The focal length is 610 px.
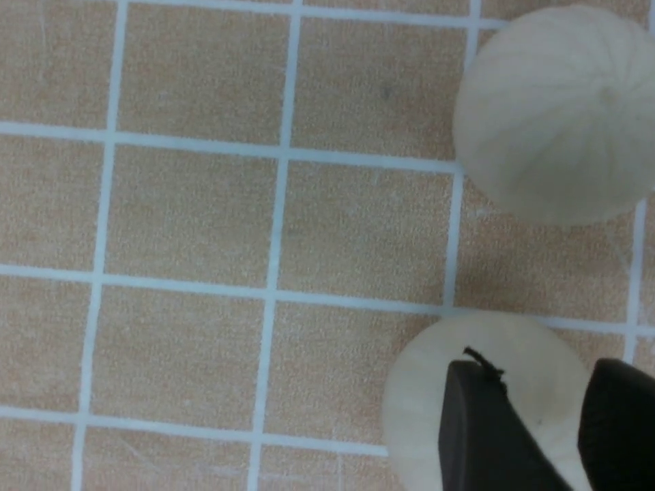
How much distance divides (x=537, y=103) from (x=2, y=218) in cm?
14.0

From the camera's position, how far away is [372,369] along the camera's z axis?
16.7 centimetres

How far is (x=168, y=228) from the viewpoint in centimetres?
16.7

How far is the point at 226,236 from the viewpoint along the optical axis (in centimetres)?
16.7

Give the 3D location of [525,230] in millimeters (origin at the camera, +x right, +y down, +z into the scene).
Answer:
(53, -4, 169)

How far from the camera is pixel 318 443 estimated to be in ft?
0.544

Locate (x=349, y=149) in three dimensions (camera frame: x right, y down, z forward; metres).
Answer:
(0.006, -0.026, 0.169)

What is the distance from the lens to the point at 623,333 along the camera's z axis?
0.552ft

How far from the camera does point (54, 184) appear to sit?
16.7 cm

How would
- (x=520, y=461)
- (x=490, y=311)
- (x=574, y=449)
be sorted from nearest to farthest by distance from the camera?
(x=520, y=461)
(x=574, y=449)
(x=490, y=311)

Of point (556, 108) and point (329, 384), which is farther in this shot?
point (329, 384)

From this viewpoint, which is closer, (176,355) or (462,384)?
(462,384)

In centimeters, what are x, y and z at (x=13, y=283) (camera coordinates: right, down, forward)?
(-8.7, 1.0, 16.6)

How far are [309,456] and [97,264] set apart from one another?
0.078 meters

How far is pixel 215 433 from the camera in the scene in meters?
0.165

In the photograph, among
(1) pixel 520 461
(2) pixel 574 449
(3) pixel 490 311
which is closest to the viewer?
(1) pixel 520 461

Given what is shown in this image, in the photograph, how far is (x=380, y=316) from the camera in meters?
0.167

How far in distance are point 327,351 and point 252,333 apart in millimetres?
21

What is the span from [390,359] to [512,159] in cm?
6.2

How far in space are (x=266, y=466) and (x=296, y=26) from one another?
0.120m

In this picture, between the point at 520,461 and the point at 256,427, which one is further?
the point at 256,427

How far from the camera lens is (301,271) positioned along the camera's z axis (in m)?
0.167

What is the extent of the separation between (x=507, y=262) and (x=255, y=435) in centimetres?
8.2
